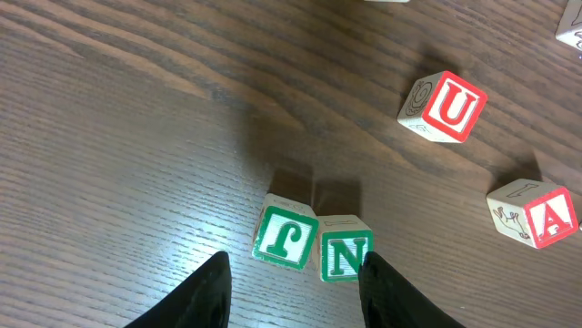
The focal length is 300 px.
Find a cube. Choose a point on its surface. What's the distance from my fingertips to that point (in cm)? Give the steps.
Where the fingertips would meet: at (289, 269), depth ~ 9.5 cm
Cube: at (285, 230), depth ~ 15.7 cm
Ahead = object depth - fingertip depth = 15.7 - 9.5 = 6.2 cm
Right of the fingertips ~ -0.3 cm
Down from the fingertips ~ 0.1 cm
Distance = sqrt(ahead**2 + right**2 + down**2) = sqrt(6.2**2 + (-0.3)**2 + 0.1**2) = 6.2 cm
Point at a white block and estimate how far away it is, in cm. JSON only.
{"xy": [566, 32], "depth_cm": 18.8}
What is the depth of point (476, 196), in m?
0.20
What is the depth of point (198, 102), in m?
0.17
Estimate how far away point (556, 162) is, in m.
0.20
